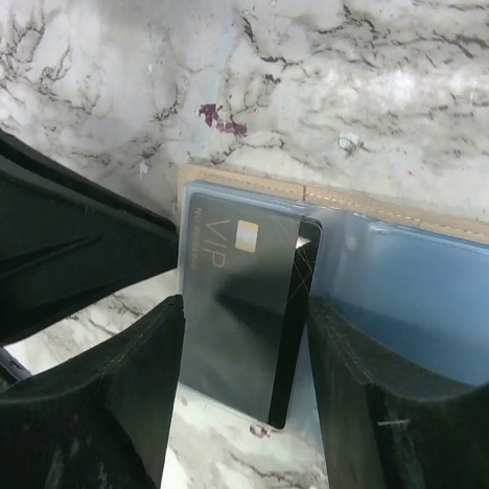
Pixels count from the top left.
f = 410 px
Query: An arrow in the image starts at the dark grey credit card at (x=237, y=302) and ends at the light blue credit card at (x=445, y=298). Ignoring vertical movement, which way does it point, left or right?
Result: right
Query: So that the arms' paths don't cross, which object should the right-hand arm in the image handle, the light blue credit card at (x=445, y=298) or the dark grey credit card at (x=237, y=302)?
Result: the light blue credit card
